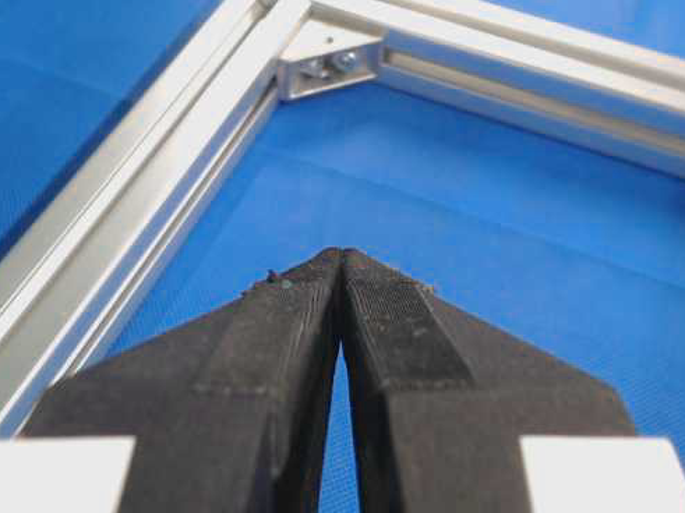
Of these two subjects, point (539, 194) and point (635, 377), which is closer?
point (635, 377)

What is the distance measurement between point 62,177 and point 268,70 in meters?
0.081

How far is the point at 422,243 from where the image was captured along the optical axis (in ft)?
0.954

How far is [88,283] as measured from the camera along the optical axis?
24.0 cm

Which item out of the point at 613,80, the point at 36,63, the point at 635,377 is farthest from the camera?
the point at 36,63

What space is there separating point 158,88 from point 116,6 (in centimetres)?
9.2

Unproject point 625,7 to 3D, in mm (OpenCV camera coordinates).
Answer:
(125, -110, 391)

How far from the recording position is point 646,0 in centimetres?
39.6

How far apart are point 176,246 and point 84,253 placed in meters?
0.037

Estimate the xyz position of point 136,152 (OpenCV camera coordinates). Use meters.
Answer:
(-0.065, -0.033, 0.277)

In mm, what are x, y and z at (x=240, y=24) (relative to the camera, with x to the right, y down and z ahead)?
(-38, -87, 329)

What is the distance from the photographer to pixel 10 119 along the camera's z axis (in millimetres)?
320

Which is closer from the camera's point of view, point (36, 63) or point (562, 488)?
point (562, 488)

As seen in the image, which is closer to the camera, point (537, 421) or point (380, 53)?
point (537, 421)

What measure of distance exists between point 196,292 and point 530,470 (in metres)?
0.211

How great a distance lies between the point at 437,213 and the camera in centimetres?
30.0

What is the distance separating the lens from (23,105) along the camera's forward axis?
32.6 cm

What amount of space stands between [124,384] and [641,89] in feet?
0.852

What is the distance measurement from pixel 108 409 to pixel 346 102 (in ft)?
0.885

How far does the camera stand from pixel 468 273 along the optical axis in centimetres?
28.4

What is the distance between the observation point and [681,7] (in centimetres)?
39.4

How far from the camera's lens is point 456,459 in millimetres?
71

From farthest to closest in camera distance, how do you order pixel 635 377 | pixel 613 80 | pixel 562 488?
pixel 613 80, pixel 635 377, pixel 562 488
